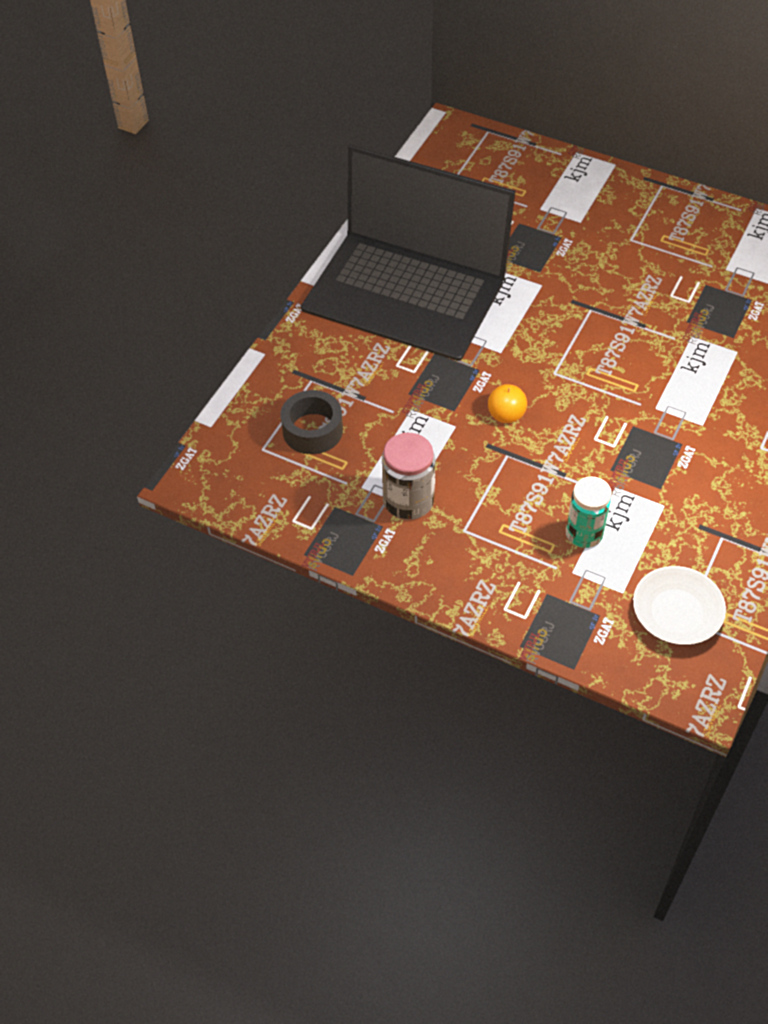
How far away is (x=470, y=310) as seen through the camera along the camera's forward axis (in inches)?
98.47

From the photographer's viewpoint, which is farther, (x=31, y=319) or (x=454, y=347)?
(x=31, y=319)

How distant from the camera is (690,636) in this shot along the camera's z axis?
6.844 ft

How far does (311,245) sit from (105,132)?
2.638 feet

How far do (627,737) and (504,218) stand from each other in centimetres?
111.7

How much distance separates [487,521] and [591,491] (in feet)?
0.662

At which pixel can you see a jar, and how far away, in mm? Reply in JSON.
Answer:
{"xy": [588, 512], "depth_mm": 2115}

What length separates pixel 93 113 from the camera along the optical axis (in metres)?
4.026

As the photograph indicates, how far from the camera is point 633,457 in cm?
230.8

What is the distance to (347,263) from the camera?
2.577 meters

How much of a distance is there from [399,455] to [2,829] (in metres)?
1.224

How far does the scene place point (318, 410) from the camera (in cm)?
236.4

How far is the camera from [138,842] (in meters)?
2.681

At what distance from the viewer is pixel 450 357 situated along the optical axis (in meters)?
2.441

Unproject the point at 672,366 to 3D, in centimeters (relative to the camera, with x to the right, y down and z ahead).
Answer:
(52.9, -26.7, 242.8)

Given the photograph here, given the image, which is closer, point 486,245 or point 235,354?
point 486,245

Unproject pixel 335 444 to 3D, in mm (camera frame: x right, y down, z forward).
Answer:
(-85, -119, 2329)

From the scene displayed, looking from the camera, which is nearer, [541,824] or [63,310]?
[541,824]
